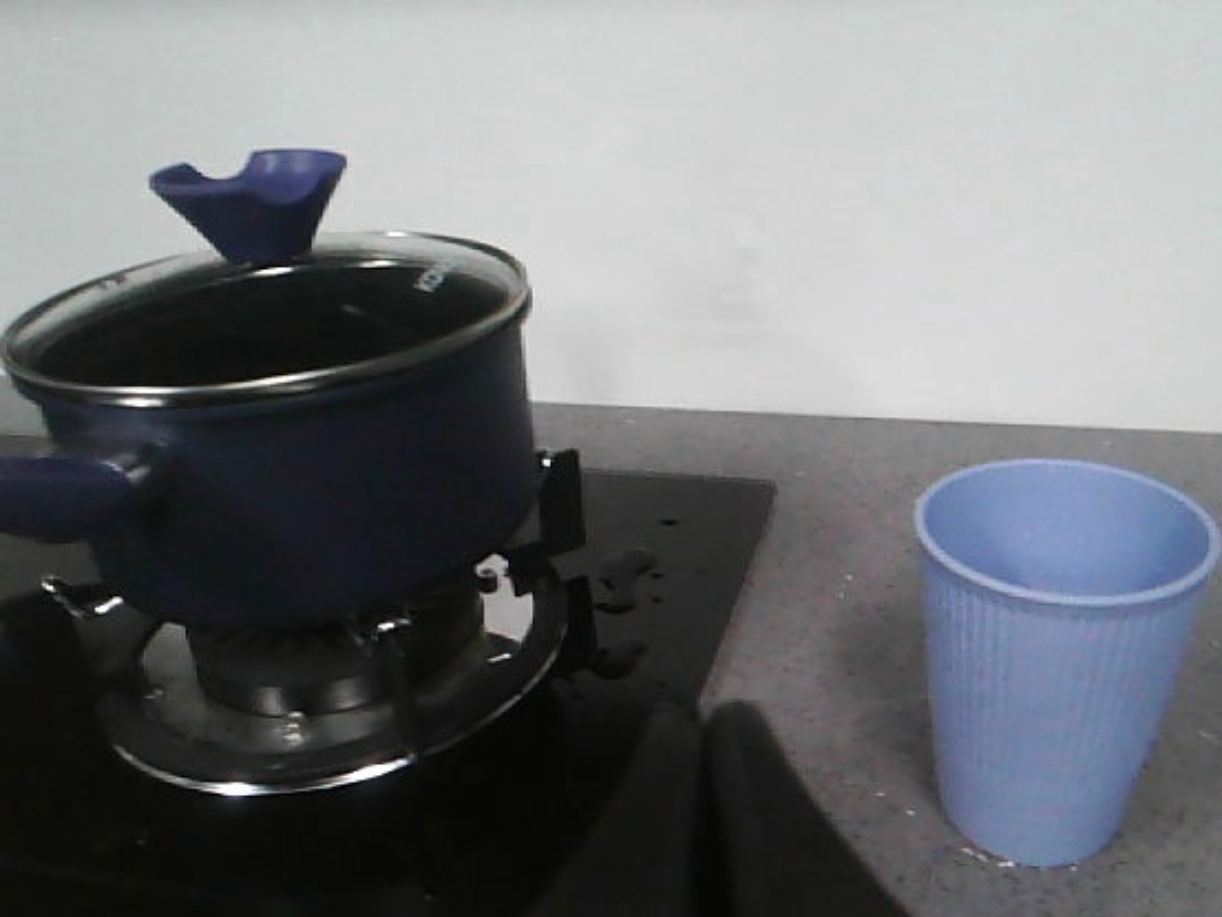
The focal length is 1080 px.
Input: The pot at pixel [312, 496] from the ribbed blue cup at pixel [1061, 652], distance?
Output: Roughly 21.8cm.
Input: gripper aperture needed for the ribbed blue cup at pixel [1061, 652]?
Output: Looks like 6.8cm.
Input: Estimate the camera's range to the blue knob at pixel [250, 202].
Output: The depth is 34.2cm.
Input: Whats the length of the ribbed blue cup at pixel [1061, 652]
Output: It measures roughly 12.1cm.
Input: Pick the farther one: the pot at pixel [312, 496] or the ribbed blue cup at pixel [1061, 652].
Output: That's the pot.
